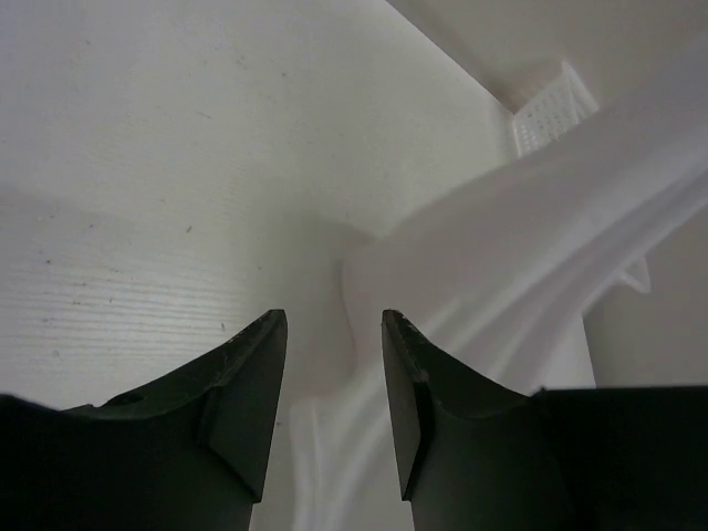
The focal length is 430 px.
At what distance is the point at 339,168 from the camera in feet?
1.26

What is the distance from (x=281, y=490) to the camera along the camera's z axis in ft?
0.89

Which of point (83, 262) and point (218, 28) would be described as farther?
point (218, 28)

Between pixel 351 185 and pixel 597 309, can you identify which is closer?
pixel 351 185

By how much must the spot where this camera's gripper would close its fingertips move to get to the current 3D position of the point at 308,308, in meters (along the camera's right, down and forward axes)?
(-0.023, 0.011, 0.173)

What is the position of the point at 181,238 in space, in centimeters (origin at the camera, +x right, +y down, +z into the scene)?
(-10.1, -2.1, 26.6)

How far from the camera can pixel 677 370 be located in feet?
2.24

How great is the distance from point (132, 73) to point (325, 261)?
18.3 cm

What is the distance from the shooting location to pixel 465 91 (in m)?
0.63

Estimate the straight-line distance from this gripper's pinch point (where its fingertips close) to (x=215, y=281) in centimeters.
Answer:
14.8

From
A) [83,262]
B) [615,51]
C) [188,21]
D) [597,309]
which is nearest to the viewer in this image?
[83,262]

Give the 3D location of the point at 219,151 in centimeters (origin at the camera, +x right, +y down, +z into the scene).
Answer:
(-8.8, -8.4, 30.1)

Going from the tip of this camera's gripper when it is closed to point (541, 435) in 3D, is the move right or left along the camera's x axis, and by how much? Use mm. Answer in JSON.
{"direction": "right", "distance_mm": 22}

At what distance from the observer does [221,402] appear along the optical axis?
0.08 metres

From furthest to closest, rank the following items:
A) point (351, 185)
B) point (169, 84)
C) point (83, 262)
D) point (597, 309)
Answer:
point (597, 309), point (351, 185), point (169, 84), point (83, 262)

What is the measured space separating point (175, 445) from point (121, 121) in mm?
252

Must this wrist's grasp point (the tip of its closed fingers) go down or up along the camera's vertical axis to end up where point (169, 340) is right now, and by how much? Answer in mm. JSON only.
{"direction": "down", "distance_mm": 23}

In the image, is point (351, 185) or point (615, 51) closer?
point (351, 185)

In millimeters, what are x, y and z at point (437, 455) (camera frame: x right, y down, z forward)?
(15, 30, 69)

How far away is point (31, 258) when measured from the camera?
20.9 cm

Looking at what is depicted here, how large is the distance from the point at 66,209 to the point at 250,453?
188 mm

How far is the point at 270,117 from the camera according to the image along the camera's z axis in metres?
0.34

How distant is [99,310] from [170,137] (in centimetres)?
12.0

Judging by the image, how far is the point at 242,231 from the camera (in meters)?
0.30

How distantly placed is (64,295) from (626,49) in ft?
2.62

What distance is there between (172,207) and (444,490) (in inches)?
9.62

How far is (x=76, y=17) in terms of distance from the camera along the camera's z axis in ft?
0.83
